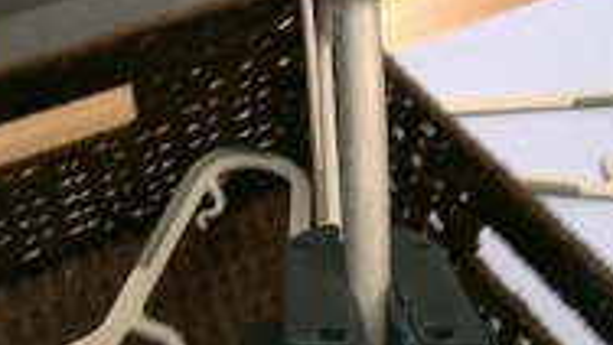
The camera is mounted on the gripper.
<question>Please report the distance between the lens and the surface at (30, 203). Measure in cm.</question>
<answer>33.4 centimetres.</answer>
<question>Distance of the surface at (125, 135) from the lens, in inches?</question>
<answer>13.4 inches.</answer>
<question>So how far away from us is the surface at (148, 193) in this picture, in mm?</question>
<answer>370 millimetres.</answer>
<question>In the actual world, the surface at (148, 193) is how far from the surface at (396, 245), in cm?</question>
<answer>28.2 centimetres.</answer>
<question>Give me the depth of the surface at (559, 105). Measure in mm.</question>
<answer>462 millimetres.</answer>
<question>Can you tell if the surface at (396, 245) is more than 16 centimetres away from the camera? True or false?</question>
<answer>False.</answer>
